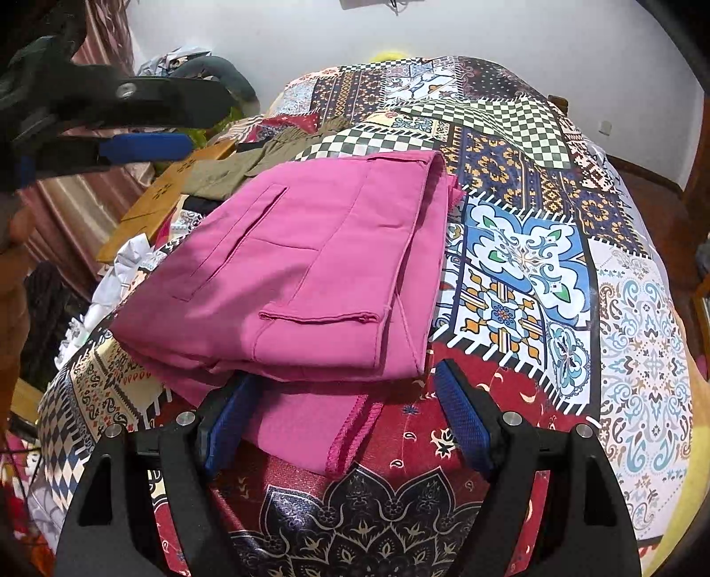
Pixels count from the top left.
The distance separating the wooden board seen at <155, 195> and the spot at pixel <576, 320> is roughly 99.4 centimeters.
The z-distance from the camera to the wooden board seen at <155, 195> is 67.1 centimeters.
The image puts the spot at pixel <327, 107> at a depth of 57.3 centimeters.
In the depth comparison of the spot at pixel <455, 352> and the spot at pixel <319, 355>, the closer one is the spot at pixel <319, 355>.
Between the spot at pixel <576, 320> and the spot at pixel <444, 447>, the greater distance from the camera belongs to the spot at pixel <576, 320>.
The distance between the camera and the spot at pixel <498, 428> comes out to 6.6 centimeters.
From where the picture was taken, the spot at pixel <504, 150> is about 27.8 centimeters away.
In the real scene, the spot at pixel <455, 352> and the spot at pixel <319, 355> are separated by 7.1 centimeters, point to point.
